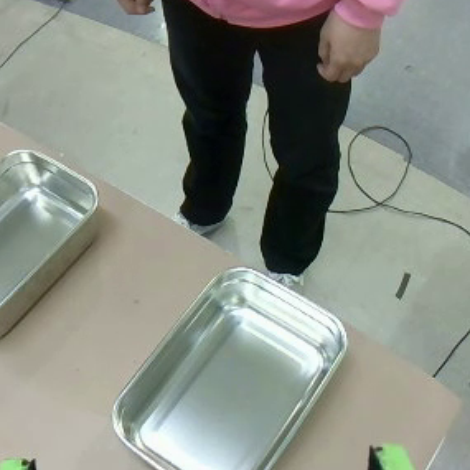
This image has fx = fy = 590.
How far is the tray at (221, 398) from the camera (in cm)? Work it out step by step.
True size ≈ 13.1 cm
Edges: (167, 337), (297, 430)
Size in pixels = √((297 - 167)² + (430 - 337)²) = 160 px
Distance from the camera = focal length × true size / size in pixels = 590 × 13.1 / 160 = 48.3 cm
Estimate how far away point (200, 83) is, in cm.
114.3
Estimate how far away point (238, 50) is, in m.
1.044
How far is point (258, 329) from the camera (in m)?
0.541
